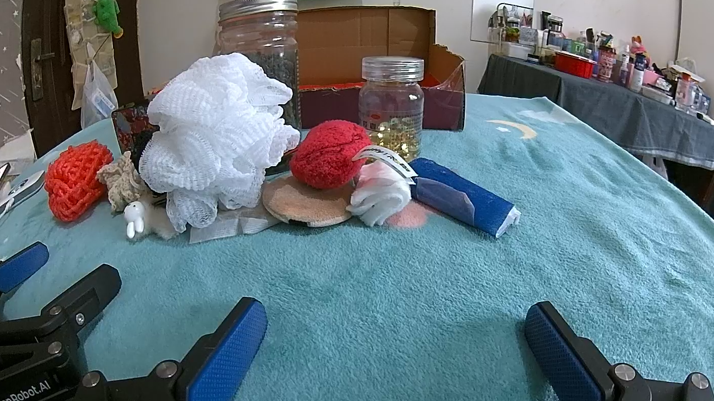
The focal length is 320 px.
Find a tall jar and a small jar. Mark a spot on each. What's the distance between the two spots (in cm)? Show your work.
Tall jar: pixel (257, 26), depth ≈ 15.7 cm
Small jar: pixel (392, 97), depth ≈ 18.5 cm
Gap in the image plane ≈ 9.5 cm
Depth gap = 18.5 - 15.7 = 2.8 cm
Distance = √(gap in the image plane² + depth gap²) = √(9.5² + 2.8²) = 9.9 cm
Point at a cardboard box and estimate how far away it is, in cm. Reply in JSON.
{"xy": [336, 38], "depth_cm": 46.2}
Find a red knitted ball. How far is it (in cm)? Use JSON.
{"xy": [321, 161], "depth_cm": 15.1}
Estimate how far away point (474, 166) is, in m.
0.23
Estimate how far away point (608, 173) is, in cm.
23.6
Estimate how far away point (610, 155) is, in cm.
27.8
